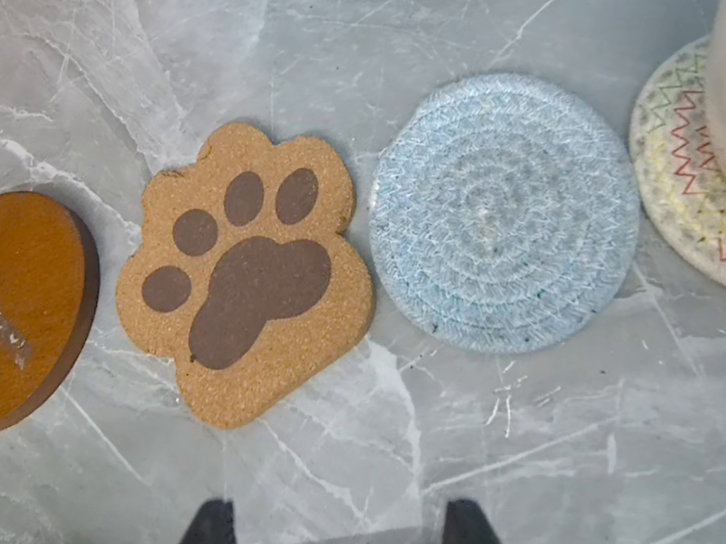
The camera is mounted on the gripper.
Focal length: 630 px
Using depth, how far is the surface at (359, 218) from the surface at (201, 202)? Roughly is fine. They're about 0.08 metres apart.
Camera-to-surface at (201, 202) range? Roughly is fine. I'd say 0.29 metres.
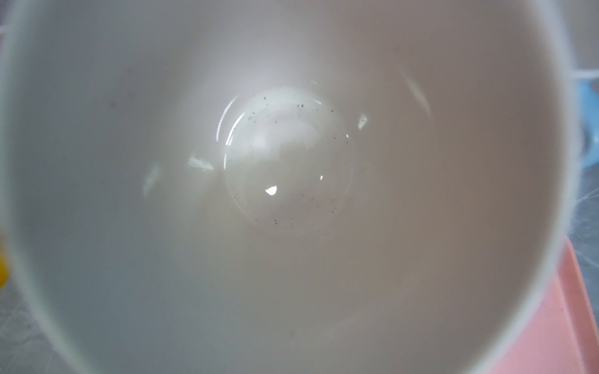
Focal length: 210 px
Using depth, how far is the surface at (315, 314) from the surface at (300, 325)? Roughly is fine. They're about 0.04 metres apart.
Camera-to-surface at (315, 314) range? Roughly is fine. I'd say 0.10 metres.
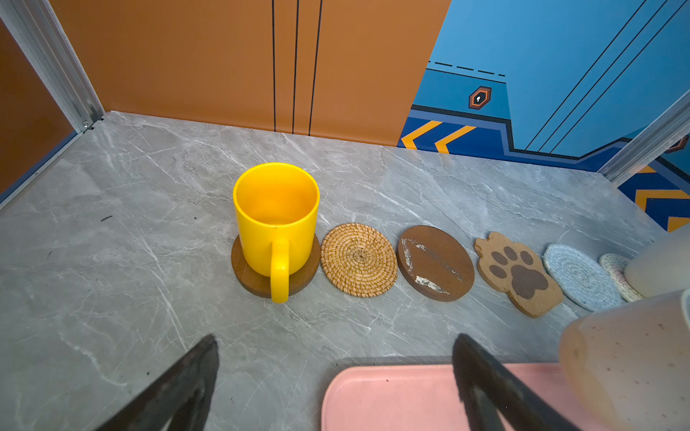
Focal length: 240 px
Using depth, how far is the surface at (199, 105) from the surface at (522, 35)? Roughly is fine. They're about 0.60 metres apart.
Camera-to-surface at (199, 105) range? Roughly is fine. I'd say 0.47 metres.
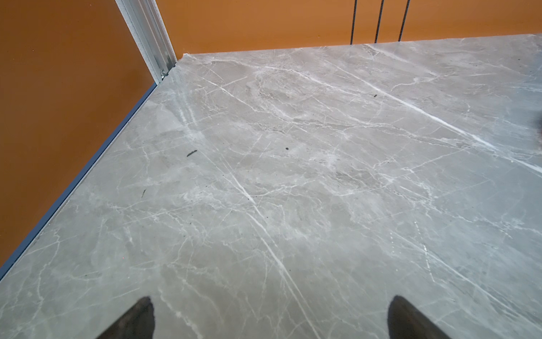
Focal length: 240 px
Using depth, how far is the surface at (431, 266) from the surface at (167, 189)? Roughly is fine. They're about 0.22 metres apart.
Camera-to-surface at (110, 215) range? Roughly is fine. I'd say 0.22 metres.
